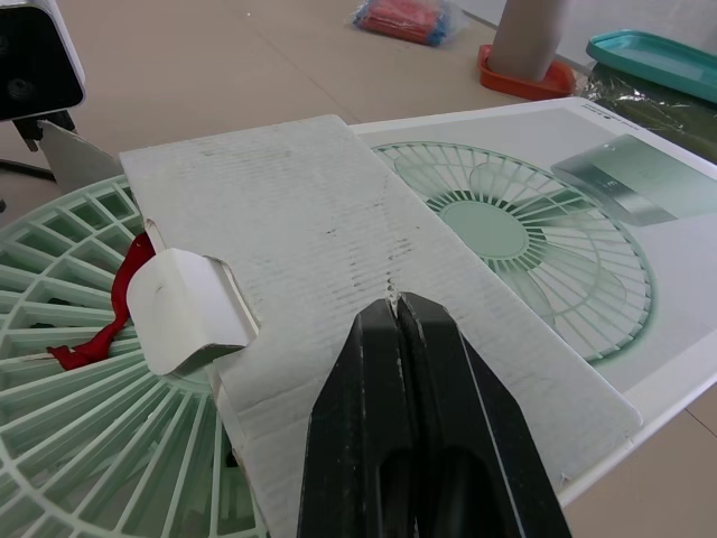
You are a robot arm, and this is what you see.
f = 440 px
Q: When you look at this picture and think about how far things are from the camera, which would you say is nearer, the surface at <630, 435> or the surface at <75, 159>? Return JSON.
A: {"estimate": "surface at <630, 435>"}
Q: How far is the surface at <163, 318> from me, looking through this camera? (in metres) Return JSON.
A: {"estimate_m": 0.101}
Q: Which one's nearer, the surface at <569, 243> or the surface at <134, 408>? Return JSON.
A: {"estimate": "surface at <134, 408>"}
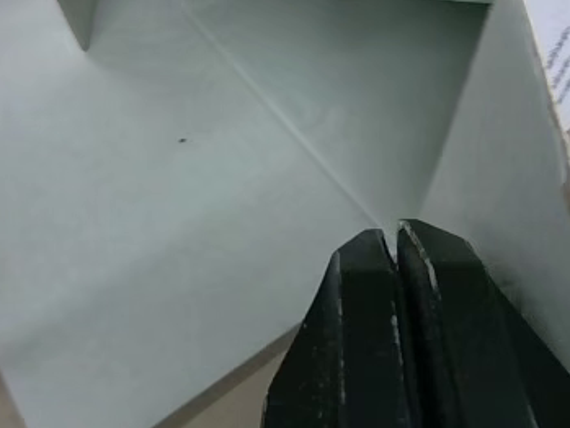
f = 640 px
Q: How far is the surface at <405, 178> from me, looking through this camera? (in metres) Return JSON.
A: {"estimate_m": 0.151}
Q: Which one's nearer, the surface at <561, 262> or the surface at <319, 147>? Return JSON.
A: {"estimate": "surface at <561, 262>"}
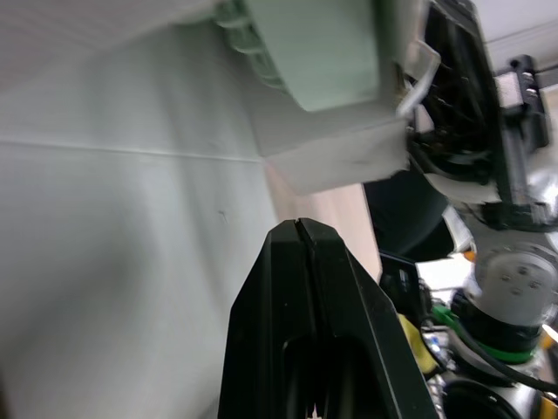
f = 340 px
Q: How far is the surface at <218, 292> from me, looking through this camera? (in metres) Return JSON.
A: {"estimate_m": 0.127}
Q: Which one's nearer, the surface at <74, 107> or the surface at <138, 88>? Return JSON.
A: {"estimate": "surface at <74, 107>"}
